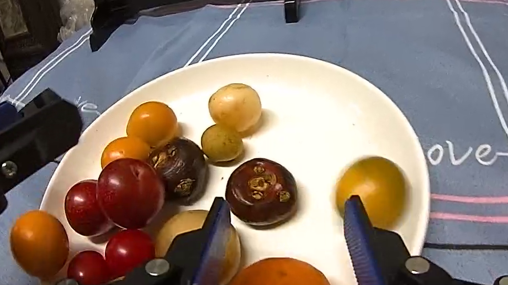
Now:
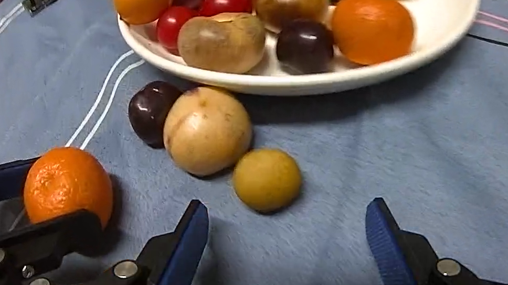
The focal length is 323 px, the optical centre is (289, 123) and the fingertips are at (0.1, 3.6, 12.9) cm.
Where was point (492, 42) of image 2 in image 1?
[454, 248]
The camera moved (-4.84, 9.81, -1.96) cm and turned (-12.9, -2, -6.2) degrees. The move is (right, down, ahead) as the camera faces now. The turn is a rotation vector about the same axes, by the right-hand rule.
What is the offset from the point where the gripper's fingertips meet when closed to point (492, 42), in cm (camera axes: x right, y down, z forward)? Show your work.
In image 1: (454, 248)
Lens distortion: too large to triangulate
Depth by eye ≈ 18.4 cm
Right of the camera ≈ 13.9 cm
Down from the camera ≈ -5.6 cm
Offset = (right, down, depth) - fingertips = (13.9, -5.6, 18.4) - (0.1, 3.6, 12.9) = (13.8, -9.2, 5.5) cm
Would closing now pinch that exact spot? no
